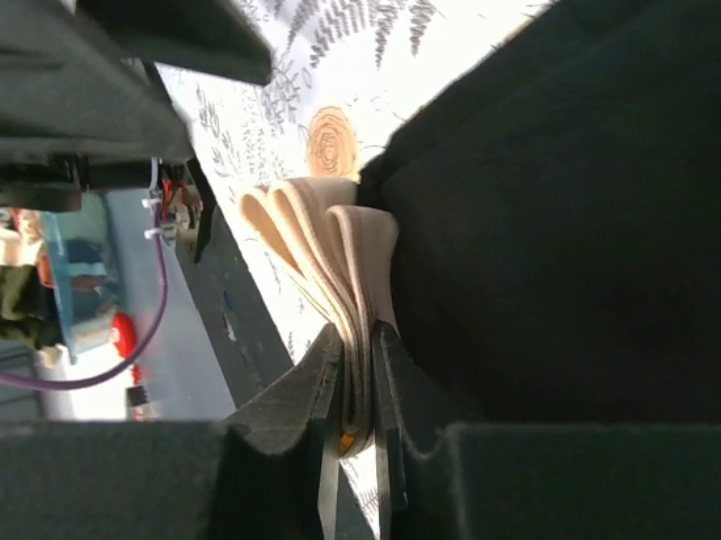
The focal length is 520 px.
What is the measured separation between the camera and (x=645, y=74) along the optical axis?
0.090m

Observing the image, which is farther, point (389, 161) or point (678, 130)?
point (389, 161)

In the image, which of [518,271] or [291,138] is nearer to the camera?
[518,271]

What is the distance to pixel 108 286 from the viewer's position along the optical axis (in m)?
0.742

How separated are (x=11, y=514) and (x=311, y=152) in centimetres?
19.9

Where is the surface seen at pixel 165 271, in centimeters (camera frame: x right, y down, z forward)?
(-18.6, 0.2, 49.4)

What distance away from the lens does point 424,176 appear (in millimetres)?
139

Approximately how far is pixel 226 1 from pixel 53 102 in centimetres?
6.8

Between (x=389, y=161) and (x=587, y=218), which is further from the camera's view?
(x=389, y=161)

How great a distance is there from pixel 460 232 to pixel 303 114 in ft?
0.381

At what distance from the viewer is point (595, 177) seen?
0.098 metres

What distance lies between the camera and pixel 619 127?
9.3 cm

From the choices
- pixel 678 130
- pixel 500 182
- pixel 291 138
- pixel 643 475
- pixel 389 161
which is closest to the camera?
pixel 643 475

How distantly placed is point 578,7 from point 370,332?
8.4 cm

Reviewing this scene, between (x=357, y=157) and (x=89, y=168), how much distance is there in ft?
0.859

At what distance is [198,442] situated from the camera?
1.40 inches

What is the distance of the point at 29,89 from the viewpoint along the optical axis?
133mm

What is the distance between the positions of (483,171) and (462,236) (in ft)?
0.060

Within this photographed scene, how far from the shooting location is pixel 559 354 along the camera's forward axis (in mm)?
114

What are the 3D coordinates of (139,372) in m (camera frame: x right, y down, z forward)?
(-0.324, 0.151, 0.756)

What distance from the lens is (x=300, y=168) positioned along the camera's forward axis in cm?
23.0

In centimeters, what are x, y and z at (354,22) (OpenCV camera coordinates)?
(-0.2, -8.6, 17.8)

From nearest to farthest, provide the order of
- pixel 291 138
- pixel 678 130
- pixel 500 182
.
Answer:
pixel 678 130
pixel 500 182
pixel 291 138
